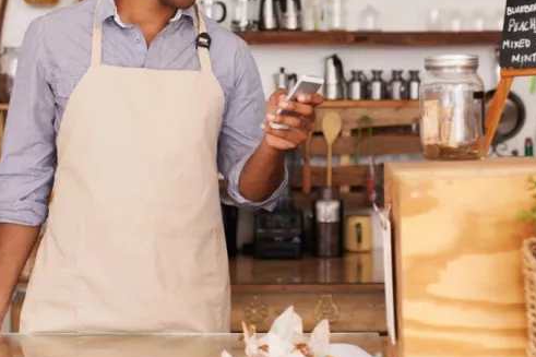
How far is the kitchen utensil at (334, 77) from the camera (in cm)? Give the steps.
Edges: (334, 54), (334, 100)
Actual span ≈ 19.2 cm
Span in pixels = 100 − 54 = 46 px
Focal length ≈ 980 px
Distance = focal length × actual span / span in pixels = 980 × 19.2 / 46 = 409.0 cm
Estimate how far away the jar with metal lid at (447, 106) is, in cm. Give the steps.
Edges: (452, 54), (450, 158)
Actual span ≈ 15.6 cm
Span in pixels = √((452 − 450)² + (158 − 54)²) = 104 px
Distance = focal length × actual span / span in pixels = 980 × 15.6 / 104 = 147.0 cm
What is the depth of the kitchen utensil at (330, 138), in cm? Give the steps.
Edges: (326, 113), (332, 186)
Actual span ≈ 30.3 cm
Span in pixels = √((332 − 326)² + (186 − 113)²) = 73 px
Distance = focal length × actual span / span in pixels = 980 × 30.3 / 73 = 406.8 cm
